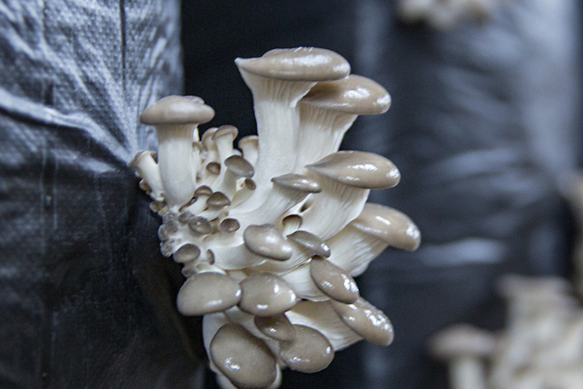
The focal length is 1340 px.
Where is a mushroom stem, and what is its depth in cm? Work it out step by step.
Position in the image: (276, 124)
Edges: (268, 182), (276, 79)
Size in the image = sqrt((276 - 268)^2 + (182 - 79)^2) = 103 px
Physical size ≈ 3.7 cm
Distance from the camera = focal length * physical size / size in the image = 1340 * 3.7 / 103 = 48.1 cm
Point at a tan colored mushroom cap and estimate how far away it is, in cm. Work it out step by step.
Position in the image: (297, 63)
Edges: (238, 63), (351, 65)
Size in the image = sqrt((351 - 238)^2 + (65 - 63)^2) = 113 px
Physical size ≈ 3.8 cm
Distance from the camera = focal length * physical size / size in the image = 1340 * 3.8 / 113 = 45.1 cm
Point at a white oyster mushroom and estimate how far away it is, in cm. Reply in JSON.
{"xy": [274, 219], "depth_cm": 47.4}
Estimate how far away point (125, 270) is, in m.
0.51
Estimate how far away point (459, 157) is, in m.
0.71
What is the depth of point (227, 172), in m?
0.48
